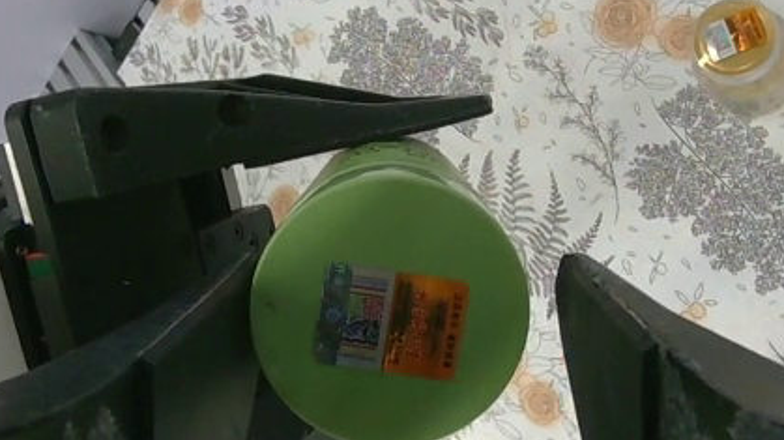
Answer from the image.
[INFO] forward gap from fingertips along the gripper's axis to the lid at (736, 30): 19.2 cm
[INFO] end effector lateral offset to the green bottle: Left by 0.3 cm
[INFO] the lid at (736, 30) left or right of hand: Right
